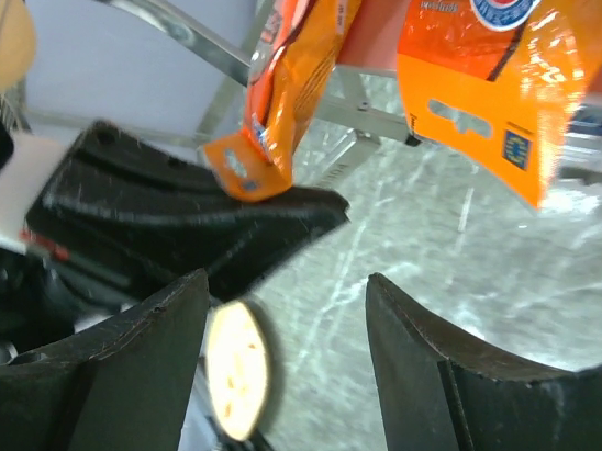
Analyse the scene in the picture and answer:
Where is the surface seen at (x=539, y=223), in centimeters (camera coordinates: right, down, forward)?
(17.0, -0.2, 30.6)

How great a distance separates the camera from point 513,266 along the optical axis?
320 millimetres

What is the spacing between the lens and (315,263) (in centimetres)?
53.4

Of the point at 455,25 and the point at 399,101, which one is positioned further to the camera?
the point at 399,101

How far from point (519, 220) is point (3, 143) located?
322mm

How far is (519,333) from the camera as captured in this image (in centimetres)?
31.2

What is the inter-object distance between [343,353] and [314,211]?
1.074ft

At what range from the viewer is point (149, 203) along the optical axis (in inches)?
7.29

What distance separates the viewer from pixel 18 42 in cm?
39.6

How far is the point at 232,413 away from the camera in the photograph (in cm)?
65.7

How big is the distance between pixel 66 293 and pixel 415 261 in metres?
0.288

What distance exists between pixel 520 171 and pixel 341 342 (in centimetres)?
40.3

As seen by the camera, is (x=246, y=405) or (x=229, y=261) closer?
(x=229, y=261)

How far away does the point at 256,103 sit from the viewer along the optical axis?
17.6 cm

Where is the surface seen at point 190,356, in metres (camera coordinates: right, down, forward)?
(-0.033, 0.039, 0.127)

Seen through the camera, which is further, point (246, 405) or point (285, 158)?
point (246, 405)

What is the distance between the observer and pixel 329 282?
50.9 centimetres

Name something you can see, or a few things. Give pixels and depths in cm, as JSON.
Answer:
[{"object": "hanging packets", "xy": [500, 76], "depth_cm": 10.3}]
